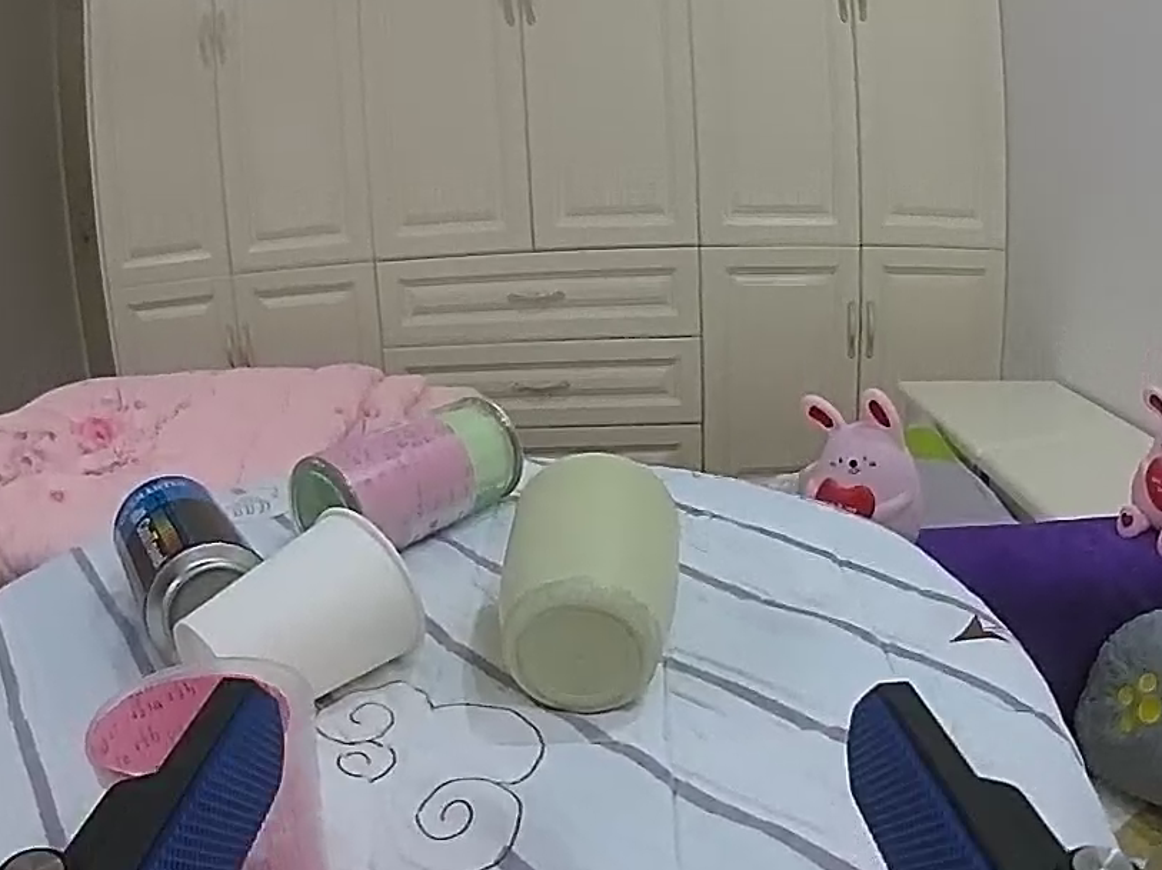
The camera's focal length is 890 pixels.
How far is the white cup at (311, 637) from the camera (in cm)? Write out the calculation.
Real span ≈ 5.9 cm
Opposite edges: (258, 565), (346, 683)
Apparent span = sqrt((346 - 258)^2 + (683 - 565)^2) = 147 px
Distance = focal length * real span / apparent span = 890 * 5.9 / 147 = 35.7 cm
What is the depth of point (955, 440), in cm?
141.5
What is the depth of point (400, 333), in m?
2.13
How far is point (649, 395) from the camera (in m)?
2.14
